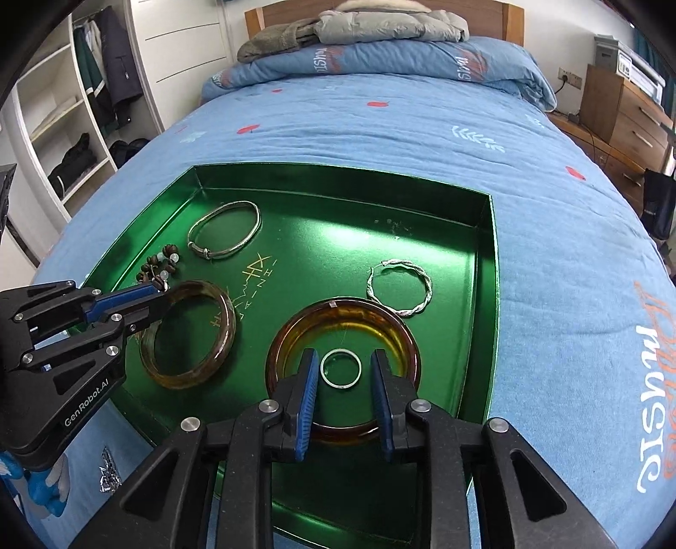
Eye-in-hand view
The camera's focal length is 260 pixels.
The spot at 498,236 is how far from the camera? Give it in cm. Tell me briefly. Relative to the camera, the spot at 498,236 sits at a depth of 18.0 centimetres.
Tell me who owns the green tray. I can't tell from the photo who owns the green tray.
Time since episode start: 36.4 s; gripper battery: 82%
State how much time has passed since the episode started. 36.4 s have passed since the episode started.
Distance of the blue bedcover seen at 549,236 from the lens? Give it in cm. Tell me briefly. The distance from the camera to the blue bedcover seen at 549,236 is 17.8 centimetres.
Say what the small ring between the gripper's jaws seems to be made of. It seems to be made of silver-coloured metal.
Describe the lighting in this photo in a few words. Bright, with reflections on the tray.
